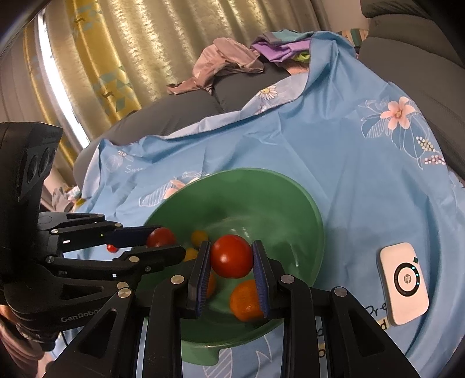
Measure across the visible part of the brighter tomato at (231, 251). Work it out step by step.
Actual span ~ 2.8 cm
Endpoints: (231, 234), (231, 278)
Span in the image = 278 - 234 = 44 px
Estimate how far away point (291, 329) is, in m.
0.05
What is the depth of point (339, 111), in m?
0.41
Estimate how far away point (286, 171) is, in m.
0.32
